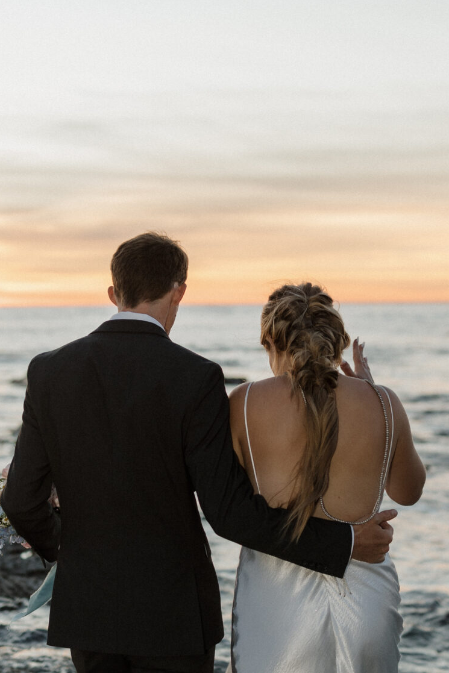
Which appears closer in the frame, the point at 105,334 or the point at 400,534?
the point at 105,334

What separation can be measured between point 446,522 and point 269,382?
29.2 ft

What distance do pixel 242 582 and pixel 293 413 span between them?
0.59 m

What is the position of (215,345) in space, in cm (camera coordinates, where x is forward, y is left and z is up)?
(5254, 45, -51)

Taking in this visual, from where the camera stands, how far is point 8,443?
17.6 metres

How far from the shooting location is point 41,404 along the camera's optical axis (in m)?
3.07

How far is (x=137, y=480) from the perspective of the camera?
3.00 metres

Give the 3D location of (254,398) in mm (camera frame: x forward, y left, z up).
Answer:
(3211, -92, -196)

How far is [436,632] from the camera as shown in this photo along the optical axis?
25.0 ft

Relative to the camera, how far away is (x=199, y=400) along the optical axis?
9.66 feet

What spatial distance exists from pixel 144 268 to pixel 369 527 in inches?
42.1

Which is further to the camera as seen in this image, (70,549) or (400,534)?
(400,534)

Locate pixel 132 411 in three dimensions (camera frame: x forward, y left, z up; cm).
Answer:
(296, 26, -22)

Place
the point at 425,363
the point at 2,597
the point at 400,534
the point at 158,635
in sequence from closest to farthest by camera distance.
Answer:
1. the point at 158,635
2. the point at 2,597
3. the point at 400,534
4. the point at 425,363

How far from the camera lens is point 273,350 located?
3330 millimetres

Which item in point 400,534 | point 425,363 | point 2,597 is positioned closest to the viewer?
point 2,597

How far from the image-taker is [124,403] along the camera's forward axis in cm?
297

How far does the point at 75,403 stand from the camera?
3.03 m

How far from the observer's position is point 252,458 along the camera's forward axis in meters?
3.23

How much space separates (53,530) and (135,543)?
1.15 feet

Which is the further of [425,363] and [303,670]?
[425,363]

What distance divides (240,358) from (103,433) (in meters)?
39.2

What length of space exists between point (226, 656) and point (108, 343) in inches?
171
